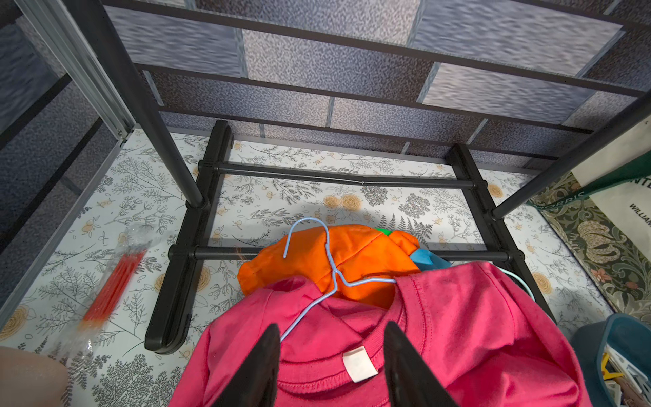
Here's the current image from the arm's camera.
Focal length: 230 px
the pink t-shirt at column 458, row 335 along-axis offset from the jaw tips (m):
0.09
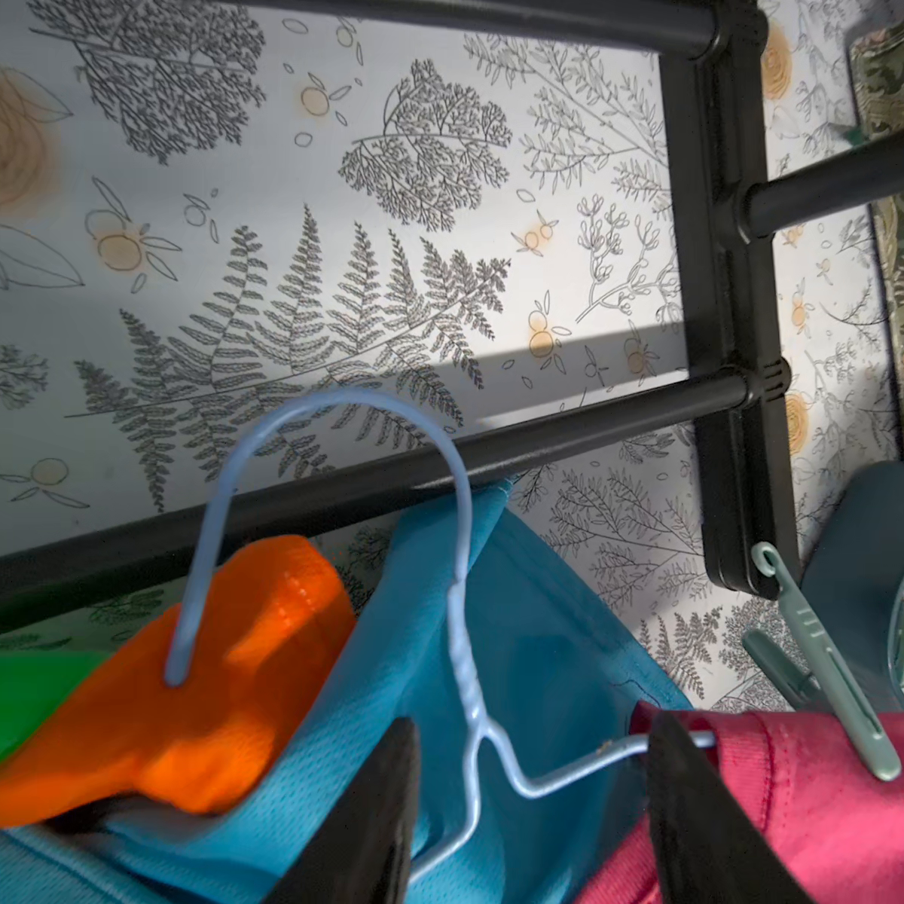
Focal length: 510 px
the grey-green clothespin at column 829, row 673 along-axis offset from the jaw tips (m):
0.06
